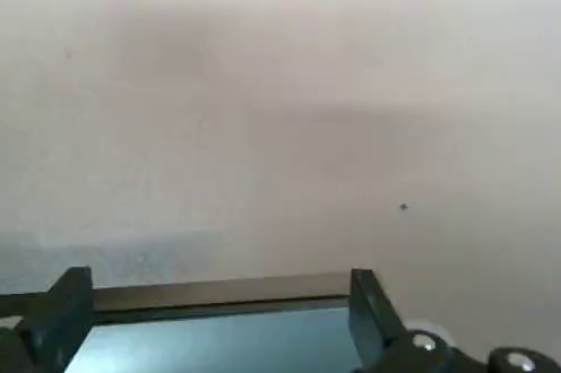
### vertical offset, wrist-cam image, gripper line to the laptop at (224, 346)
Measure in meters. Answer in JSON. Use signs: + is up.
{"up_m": -0.06}

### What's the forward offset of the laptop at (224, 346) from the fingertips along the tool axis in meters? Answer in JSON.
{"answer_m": 0.05}

